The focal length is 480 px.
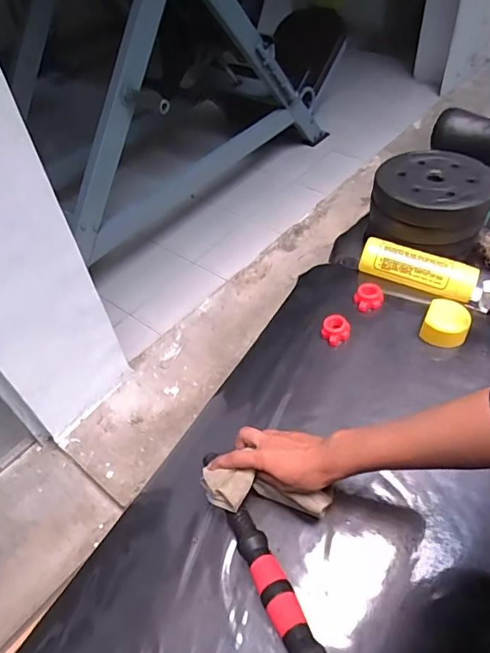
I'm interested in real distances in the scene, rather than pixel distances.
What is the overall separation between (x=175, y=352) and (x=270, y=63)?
1.393m

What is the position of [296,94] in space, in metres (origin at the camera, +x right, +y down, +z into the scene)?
(0.246, -1.103, 2.254)

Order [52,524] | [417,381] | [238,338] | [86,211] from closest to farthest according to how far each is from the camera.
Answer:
[417,381] → [52,524] → [238,338] → [86,211]

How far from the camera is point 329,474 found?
1.589 ft

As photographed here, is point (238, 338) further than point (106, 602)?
Yes

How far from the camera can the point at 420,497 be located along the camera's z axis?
1.859 ft

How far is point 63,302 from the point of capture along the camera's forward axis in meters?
1.106

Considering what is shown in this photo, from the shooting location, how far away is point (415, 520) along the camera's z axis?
1.840ft

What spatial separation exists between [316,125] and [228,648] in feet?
8.491

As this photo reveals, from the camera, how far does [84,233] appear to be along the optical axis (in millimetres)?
1756

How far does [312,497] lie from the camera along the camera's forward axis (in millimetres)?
519

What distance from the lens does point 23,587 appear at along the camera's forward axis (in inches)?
43.33

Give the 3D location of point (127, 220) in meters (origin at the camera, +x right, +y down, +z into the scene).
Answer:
(-0.571, -0.515, 2.327)

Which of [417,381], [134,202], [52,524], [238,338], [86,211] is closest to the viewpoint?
[417,381]

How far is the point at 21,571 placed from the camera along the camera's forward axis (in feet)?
3.688

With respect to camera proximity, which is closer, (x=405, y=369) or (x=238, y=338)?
(x=405, y=369)

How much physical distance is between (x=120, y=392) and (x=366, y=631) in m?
1.024

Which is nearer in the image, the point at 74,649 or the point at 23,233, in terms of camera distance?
the point at 74,649

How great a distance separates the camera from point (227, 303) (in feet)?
5.204

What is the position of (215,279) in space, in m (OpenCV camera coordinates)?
(-0.129, -0.204, 2.083)

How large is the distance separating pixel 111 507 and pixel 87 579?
0.647 metres

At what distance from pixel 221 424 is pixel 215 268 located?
1.911 meters

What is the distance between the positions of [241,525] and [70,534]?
821 mm
